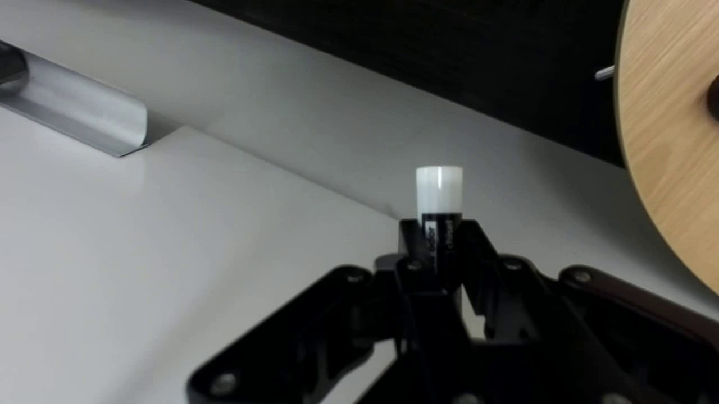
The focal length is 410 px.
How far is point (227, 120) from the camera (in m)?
0.591
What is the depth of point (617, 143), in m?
1.119
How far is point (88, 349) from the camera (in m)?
0.243
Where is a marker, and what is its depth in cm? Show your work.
Position in the image: (438, 177)
Opposite edges: (439, 166), (439, 275)
Apparent size = 275 - 166 = 109 px
Real size ≈ 4.1 cm
Distance = focal length × real size / apparent size = 410 × 4.1 / 109 = 15.4 cm
